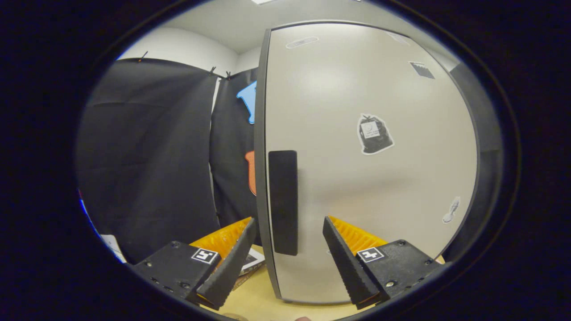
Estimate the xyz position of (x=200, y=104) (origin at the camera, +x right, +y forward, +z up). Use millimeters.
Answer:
(-597, 787, 464)

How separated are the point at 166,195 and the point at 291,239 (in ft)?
2.712

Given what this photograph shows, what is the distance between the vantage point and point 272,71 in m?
0.187

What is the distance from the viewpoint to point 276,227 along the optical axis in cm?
15.0

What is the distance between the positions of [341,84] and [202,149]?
0.891 meters

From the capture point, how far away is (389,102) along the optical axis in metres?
0.128

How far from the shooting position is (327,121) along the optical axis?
16.0 centimetres

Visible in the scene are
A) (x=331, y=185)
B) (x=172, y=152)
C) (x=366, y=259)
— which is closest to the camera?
(x=366, y=259)

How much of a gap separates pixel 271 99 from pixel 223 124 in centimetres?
79.7

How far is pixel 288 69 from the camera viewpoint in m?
0.177

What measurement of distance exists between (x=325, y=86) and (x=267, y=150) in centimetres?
12.6

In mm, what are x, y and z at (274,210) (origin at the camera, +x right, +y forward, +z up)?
(-14, 150, -59)

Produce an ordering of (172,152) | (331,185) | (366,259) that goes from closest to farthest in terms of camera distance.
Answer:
(366,259), (331,185), (172,152)

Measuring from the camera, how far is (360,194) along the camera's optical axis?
0.148 m

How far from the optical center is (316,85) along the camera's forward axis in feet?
0.532

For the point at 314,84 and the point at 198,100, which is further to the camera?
the point at 198,100

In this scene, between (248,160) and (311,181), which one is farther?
(248,160)

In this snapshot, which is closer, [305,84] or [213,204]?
[305,84]

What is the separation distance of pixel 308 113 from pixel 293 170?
86 millimetres

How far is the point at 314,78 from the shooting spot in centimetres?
16.2

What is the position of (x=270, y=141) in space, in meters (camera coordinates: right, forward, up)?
(-0.023, 0.189, 0.033)

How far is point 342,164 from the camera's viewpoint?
155 mm

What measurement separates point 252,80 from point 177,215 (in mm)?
1099
